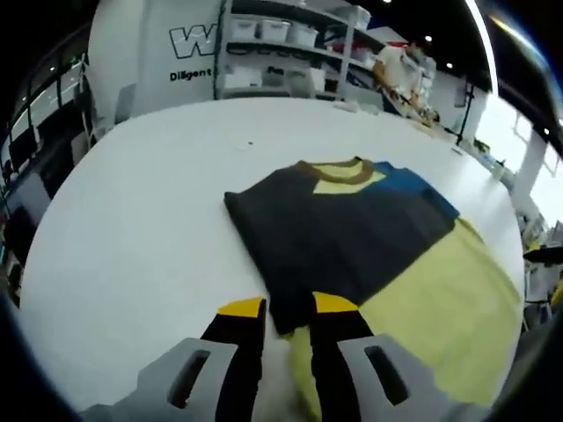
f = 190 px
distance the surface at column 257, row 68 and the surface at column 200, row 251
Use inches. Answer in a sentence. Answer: The segment joining the surface at column 257, row 68 and the surface at column 200, row 251 has a length of 104.4 in.
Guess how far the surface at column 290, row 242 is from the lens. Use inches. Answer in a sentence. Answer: The z-distance from the camera to the surface at column 290, row 242 is 6.1 in.
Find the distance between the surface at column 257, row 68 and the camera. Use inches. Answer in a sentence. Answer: The scene depth at the surface at column 257, row 68 is 76.3 in.
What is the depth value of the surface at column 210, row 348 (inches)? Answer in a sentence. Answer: Relative to the camera, the surface at column 210, row 348 sits at a depth of 2.1 in.
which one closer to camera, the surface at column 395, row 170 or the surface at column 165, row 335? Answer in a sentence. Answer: Of the surface at column 165, row 335 and the surface at column 395, row 170, the one nearer the lens is the surface at column 165, row 335.
